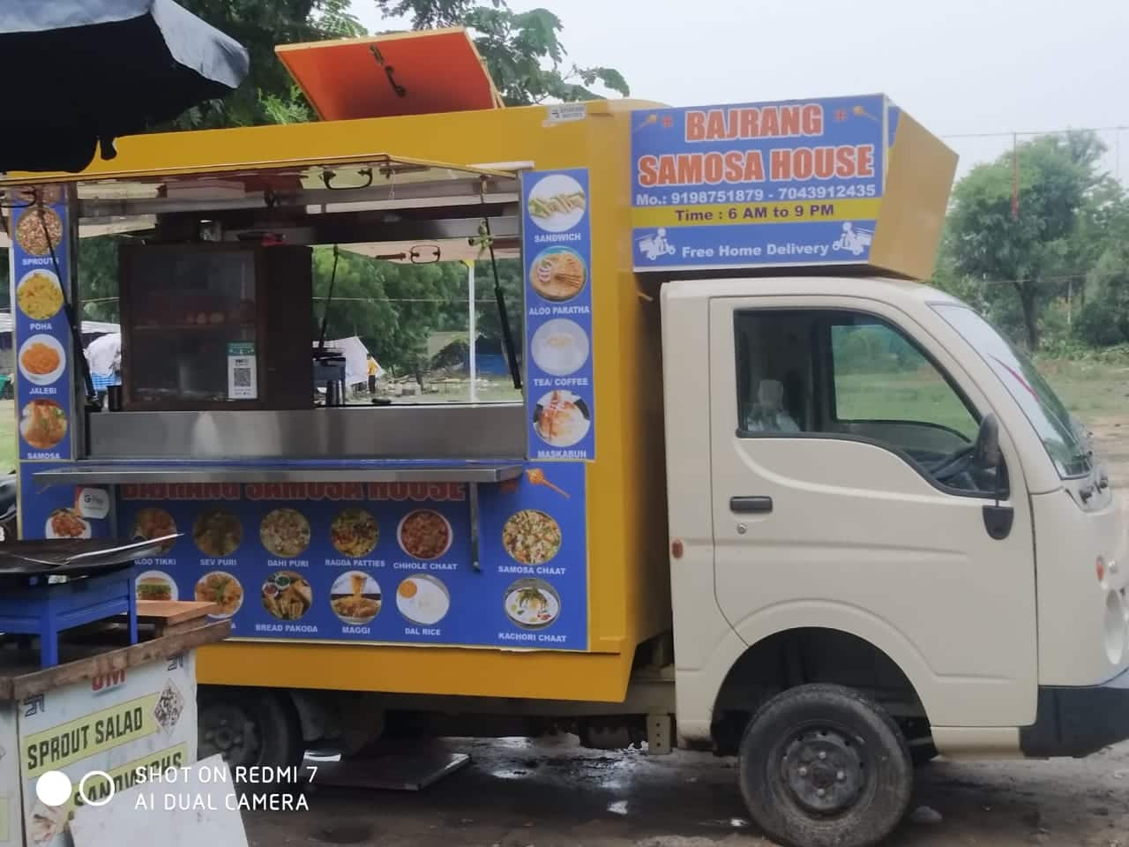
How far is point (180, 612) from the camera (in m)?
4.055
